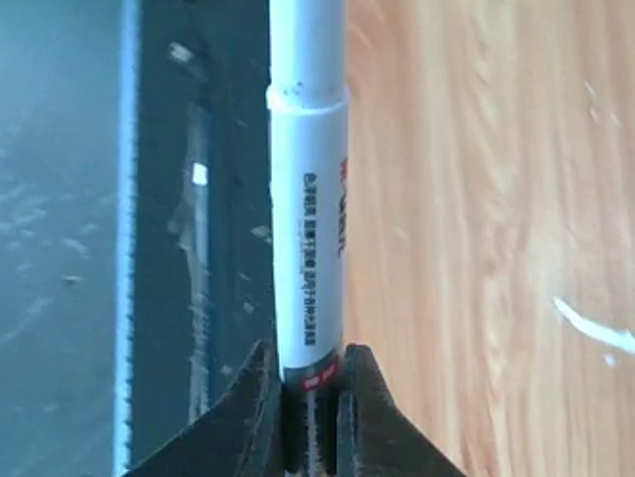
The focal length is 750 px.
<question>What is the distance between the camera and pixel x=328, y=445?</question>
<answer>Around 4.6in.</answer>
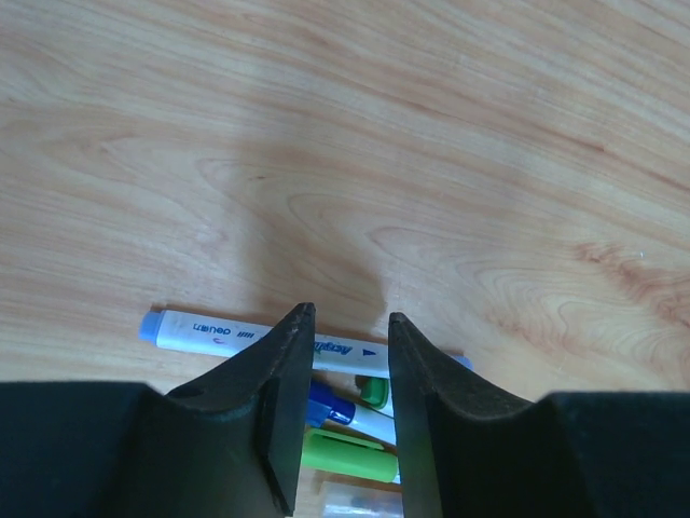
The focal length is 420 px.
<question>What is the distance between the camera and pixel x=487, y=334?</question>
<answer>Around 6.7in.</answer>
